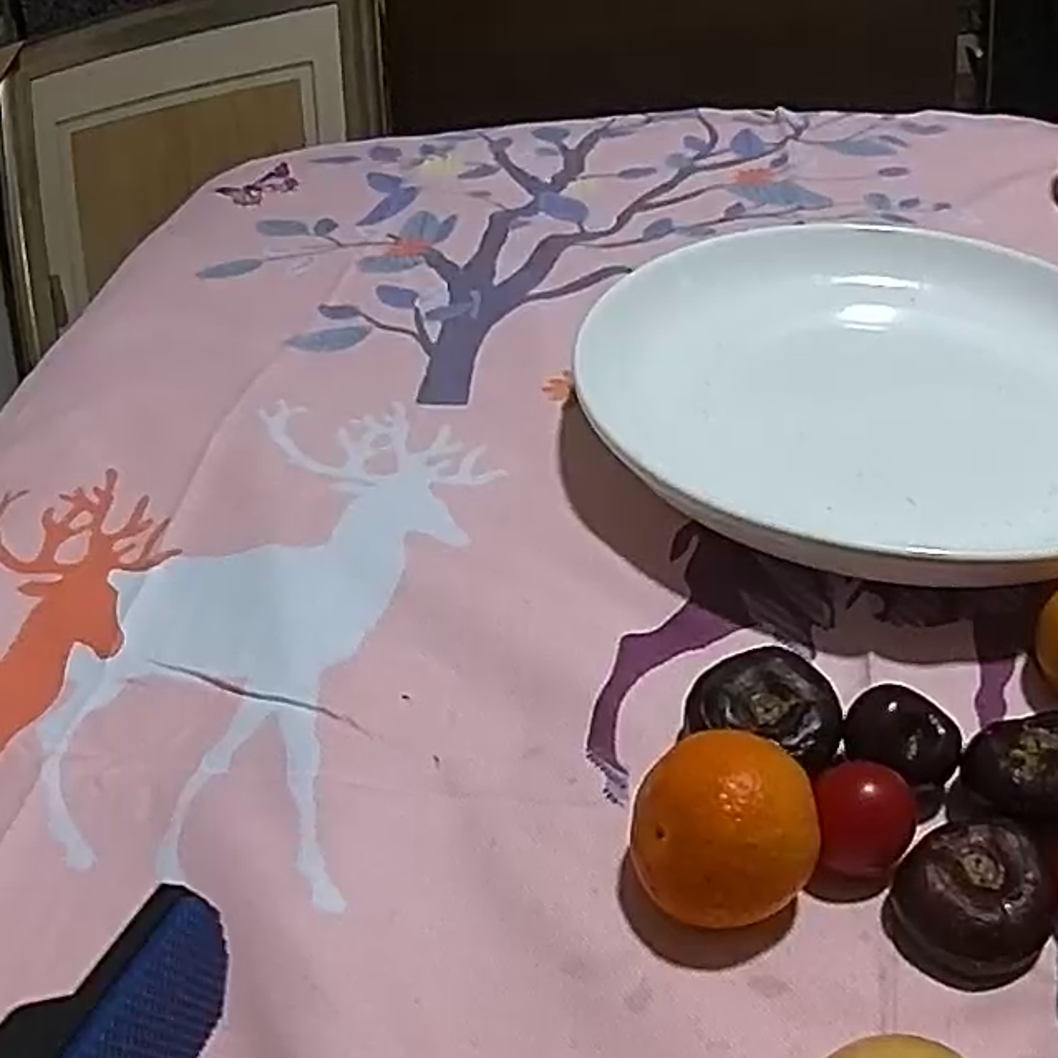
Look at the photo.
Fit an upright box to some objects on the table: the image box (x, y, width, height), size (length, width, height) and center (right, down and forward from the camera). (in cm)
orange fruit: [628, 730, 191, 200], [4.1, 3.4, 4.1], [4.5, 7.5, 22.8] cm

